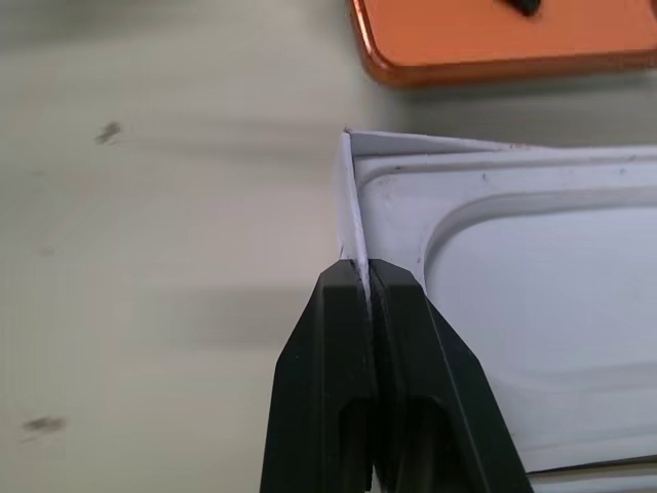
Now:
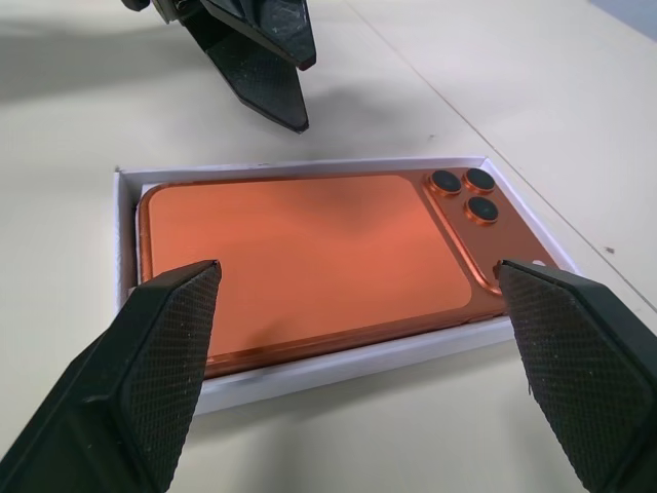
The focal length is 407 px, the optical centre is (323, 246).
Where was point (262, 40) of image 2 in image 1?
out of view
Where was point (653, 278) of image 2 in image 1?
out of view
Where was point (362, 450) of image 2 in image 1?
out of view
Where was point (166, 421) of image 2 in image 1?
on the gripper
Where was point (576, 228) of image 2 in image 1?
out of view
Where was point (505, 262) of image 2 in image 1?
on the gripper
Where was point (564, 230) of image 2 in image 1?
out of view
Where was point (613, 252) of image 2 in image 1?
out of view
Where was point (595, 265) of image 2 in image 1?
out of view
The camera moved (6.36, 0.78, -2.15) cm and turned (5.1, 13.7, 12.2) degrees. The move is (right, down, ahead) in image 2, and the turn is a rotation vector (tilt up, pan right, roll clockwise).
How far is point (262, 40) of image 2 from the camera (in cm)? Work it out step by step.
In image 1: out of view, so can't triangulate
Depth ≈ 13.0 cm
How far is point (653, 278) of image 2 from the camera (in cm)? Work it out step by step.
In image 1: out of view, so can't triangulate
Depth ≈ 21.7 cm
